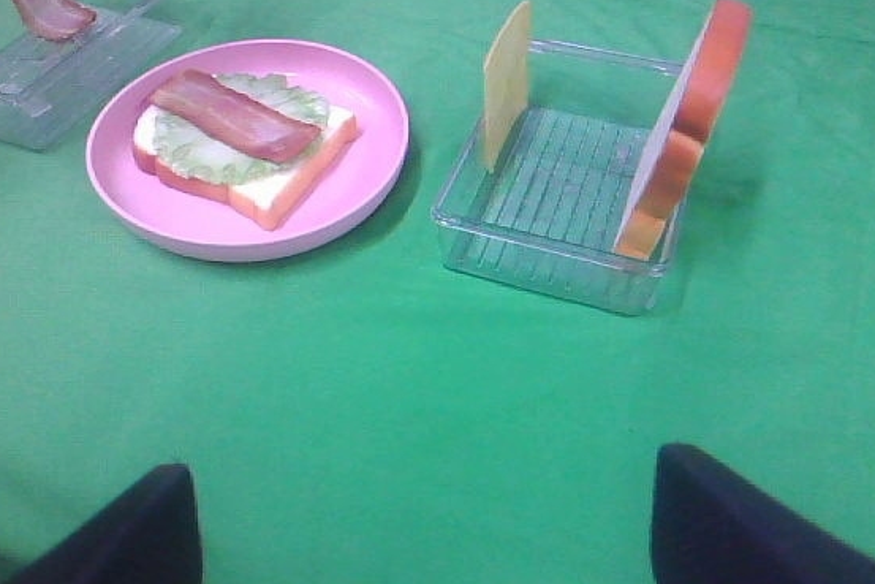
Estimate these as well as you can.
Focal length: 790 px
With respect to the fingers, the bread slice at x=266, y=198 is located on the left.
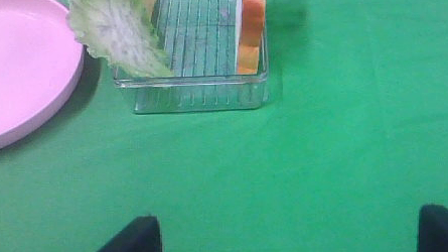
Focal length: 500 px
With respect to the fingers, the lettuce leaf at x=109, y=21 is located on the left.
